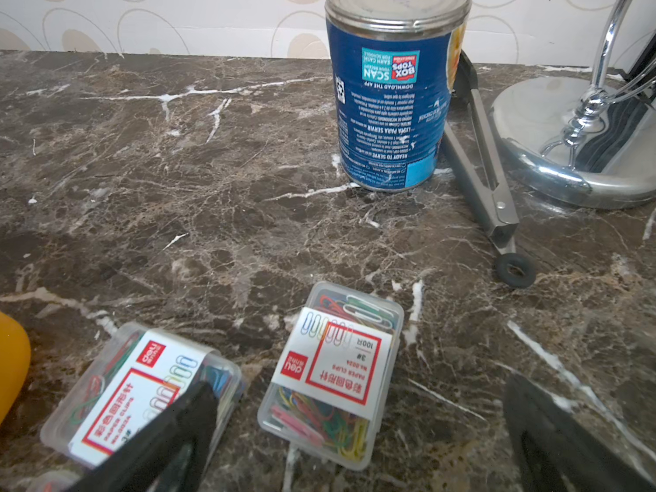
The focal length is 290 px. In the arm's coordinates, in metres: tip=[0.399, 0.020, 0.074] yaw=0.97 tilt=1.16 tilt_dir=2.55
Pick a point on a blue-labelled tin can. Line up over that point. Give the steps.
Blue-labelled tin can: at (396, 13)
Spot straight below the gripper: (361, 418)
Gap right in the picture ≈ 0.018 m
Gap up in the picture ≈ 0.160 m
Picture right, in the arm's axes = (cos(yaw), sin(yaw)) = (cos(0.97), sin(0.97)) = (0.565, 0.825)
Picture up, in the arm's axes = (-sin(yaw), cos(yaw)) = (-0.825, 0.565)
Move = gap right × picture right + gap up × picture up = 0.018 × (0.565, 0.825) + 0.160 × (-0.825, 0.565) = (-0.122, 0.105) m
Target = tip + move = (0.399, 0.020) + (-0.122, 0.105) = (0.277, 0.125) m
Length of the move = √((-0.122)² + 0.105²) = 0.161 m
Already lined up (within 0.02 m)? 0.161 ≥ 0.02, so no
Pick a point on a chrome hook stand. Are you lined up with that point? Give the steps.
Chrome hook stand: at (594, 148)
Spot straight below the gripper: (361, 418)
Gap right in the picture ≈ 0.179 m
Gap up in the picture ≈ 0.171 m
Picture right, in the arm's axes = (cos(yaw), sin(yaw)) = (cos(0.97), sin(0.97)) = (0.565, 0.825)
Picture up, in the arm's axes = (-sin(yaw), cos(yaw)) = (-0.825, 0.565)
Move = gap right × picture right + gap up × picture up = 0.179 × (0.565, 0.825) + 0.171 × (-0.825, 0.565) = (-0.040, 0.244) m
Target = tip + move = (0.399, 0.020) + (-0.040, 0.244) = (0.359, 0.264) m
Length of the move = √((-0.040)² + 0.244²) = 0.247 m
Lined up (within 0.02 m)? 0.247 ≥ 0.02, so no
